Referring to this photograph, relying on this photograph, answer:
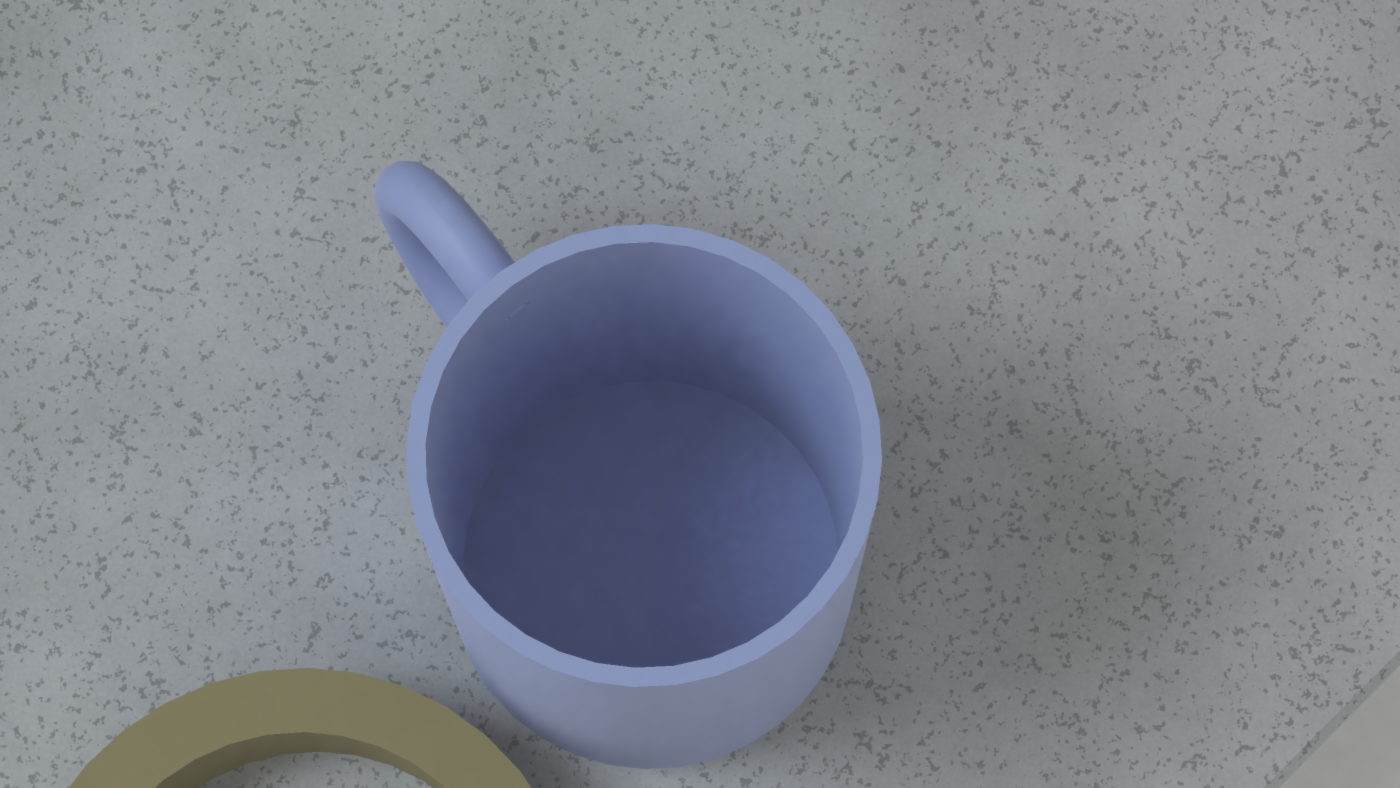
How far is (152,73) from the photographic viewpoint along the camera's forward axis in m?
0.627

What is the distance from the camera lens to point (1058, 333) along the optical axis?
0.615m

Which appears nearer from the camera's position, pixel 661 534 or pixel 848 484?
pixel 848 484

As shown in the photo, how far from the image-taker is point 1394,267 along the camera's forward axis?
2.028 ft

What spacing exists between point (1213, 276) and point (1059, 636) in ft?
0.248

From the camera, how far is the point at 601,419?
0.606m

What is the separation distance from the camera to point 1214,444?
1.999ft

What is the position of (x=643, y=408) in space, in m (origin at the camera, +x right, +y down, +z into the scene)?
(-0.010, 0.003, 0.607)

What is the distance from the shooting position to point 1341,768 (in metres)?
1.417

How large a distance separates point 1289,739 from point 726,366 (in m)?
0.124

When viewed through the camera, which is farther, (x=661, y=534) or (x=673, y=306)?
(x=661, y=534)

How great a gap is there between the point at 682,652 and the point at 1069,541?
0.246 ft

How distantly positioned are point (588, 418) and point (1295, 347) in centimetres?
13.4

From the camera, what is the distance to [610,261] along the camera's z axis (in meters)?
0.532

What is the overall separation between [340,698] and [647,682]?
88mm

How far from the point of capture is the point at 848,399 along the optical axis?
1.726ft

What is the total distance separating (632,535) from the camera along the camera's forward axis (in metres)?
0.601

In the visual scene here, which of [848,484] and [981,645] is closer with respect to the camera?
[848,484]

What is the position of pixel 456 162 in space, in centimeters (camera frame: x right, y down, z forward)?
(-4.6, -4.4, 62.3)

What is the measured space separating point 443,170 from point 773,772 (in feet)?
0.429

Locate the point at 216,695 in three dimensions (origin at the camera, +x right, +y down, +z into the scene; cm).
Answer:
(-8.5, 5.3, 57.3)
